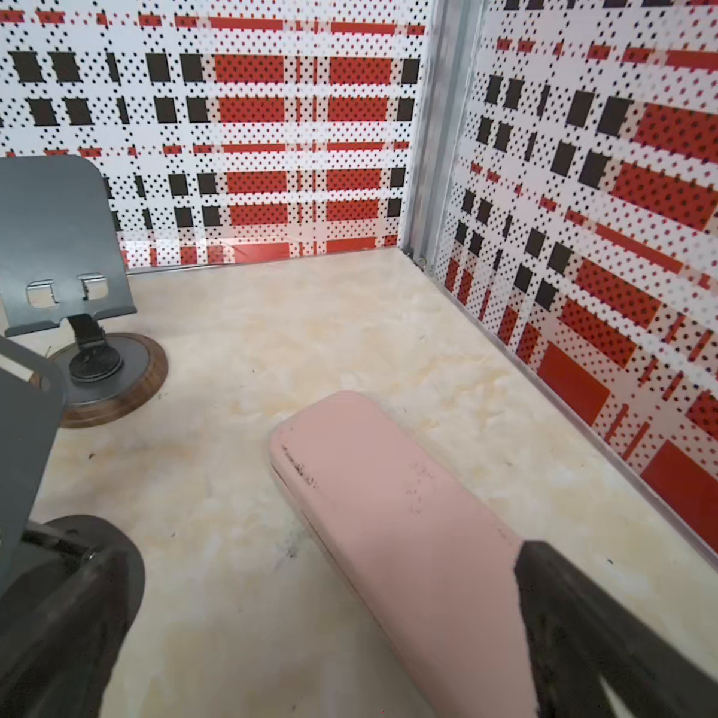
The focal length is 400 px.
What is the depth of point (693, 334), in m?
0.257
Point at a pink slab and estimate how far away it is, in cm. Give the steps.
Pixel: (422, 549)
Edges: (362, 600), (491, 511)
Size in the image = sqrt((491 - 362)^2 + (600 - 511)^2) = 157 px
Real size: about 7.1 cm
Distance from the camera = focal length * real size / size in the image = 400 * 7.1 / 157 = 18.1 cm
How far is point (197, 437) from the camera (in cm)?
26.0
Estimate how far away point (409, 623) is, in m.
0.156
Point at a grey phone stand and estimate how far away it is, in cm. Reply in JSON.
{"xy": [43, 205], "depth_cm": 24.4}
